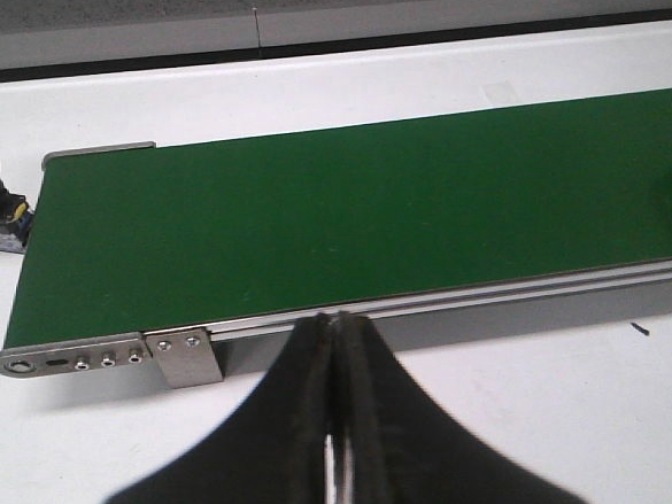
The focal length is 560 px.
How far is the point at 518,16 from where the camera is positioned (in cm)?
58.3

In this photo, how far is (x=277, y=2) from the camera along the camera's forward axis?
52.7cm

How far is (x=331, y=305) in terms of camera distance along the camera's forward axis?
32.6 centimetres

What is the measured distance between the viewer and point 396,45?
23.14 inches

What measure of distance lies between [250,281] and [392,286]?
83mm

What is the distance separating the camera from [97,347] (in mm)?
311

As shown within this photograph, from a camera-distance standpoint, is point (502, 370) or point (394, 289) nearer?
point (394, 289)

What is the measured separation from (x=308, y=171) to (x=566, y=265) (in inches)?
6.90

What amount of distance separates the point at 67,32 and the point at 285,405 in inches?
21.83

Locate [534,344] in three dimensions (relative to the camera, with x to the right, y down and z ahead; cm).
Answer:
(13.3, 6.2, 38.6)

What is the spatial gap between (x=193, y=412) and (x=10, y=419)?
0.112 meters

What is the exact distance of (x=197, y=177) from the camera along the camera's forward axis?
0.386 m

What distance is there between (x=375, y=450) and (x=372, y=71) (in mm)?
537

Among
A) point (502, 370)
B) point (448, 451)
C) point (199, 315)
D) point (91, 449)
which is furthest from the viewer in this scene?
point (502, 370)

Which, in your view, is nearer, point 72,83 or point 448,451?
point 448,451

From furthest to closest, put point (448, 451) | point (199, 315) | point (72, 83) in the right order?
point (72, 83) → point (199, 315) → point (448, 451)

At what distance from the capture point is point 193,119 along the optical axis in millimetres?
522

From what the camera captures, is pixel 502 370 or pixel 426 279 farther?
pixel 502 370

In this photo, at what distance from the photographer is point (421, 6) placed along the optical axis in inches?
21.81

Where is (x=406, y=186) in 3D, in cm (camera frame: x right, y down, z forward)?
(4.7, -4.4, 37.9)

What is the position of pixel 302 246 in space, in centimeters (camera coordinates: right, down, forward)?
(-2.1, -0.4, 35.0)

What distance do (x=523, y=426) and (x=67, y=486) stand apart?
0.272 m

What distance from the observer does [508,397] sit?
365 millimetres
